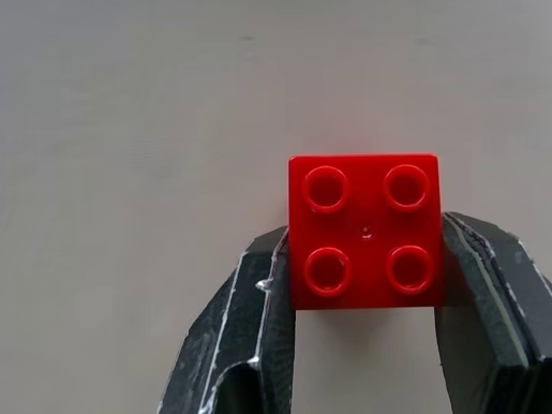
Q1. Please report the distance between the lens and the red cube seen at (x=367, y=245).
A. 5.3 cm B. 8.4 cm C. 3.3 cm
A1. B

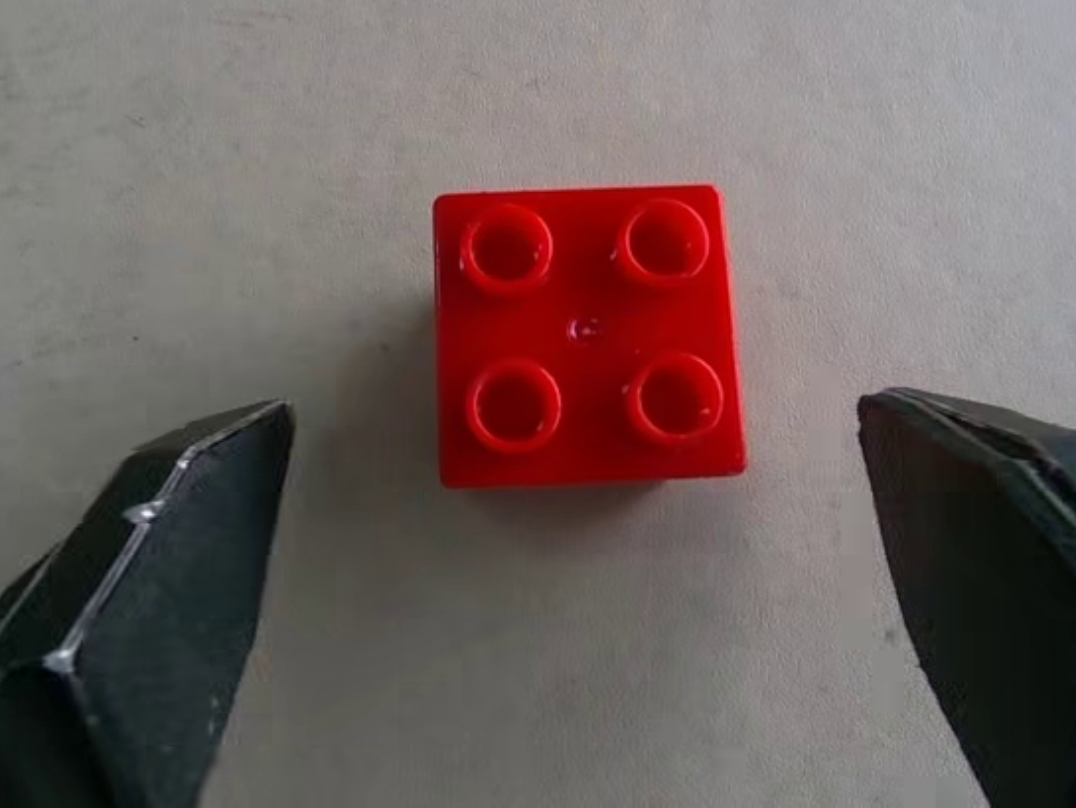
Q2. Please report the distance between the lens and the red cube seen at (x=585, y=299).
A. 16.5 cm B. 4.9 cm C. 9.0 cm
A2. C

